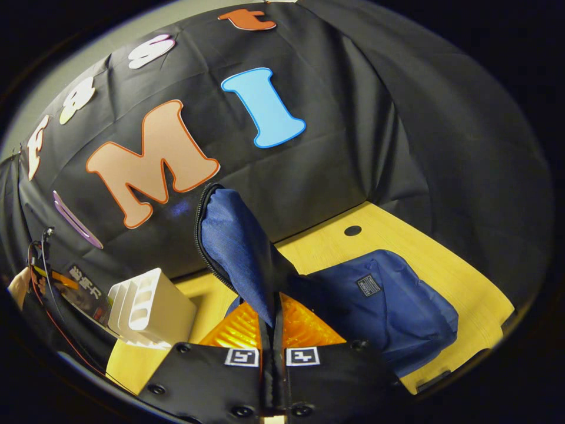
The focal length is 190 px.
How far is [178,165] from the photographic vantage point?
1.443 feet

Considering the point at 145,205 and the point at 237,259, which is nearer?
the point at 237,259

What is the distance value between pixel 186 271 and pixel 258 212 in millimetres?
391

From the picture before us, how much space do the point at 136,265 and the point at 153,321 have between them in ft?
1.17

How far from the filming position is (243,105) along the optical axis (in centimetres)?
43.4

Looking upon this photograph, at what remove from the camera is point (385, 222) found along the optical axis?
517mm

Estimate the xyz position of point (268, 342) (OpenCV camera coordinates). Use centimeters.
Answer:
(-0.6, 7.3, 7.2)

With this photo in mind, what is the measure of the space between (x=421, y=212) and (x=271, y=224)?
0.57m

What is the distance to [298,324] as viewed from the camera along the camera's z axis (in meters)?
0.09

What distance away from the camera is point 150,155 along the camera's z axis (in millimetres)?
404

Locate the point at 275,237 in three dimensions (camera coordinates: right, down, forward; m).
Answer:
(-0.022, 0.094, 0.605)

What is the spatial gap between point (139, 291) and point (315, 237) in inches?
22.81

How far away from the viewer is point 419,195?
1.906 ft

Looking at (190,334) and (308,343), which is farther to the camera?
(190,334)

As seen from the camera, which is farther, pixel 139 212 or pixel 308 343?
pixel 139 212

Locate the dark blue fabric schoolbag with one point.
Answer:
(385,306)

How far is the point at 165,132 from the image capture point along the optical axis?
1.303 feet

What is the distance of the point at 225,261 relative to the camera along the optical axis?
104 millimetres
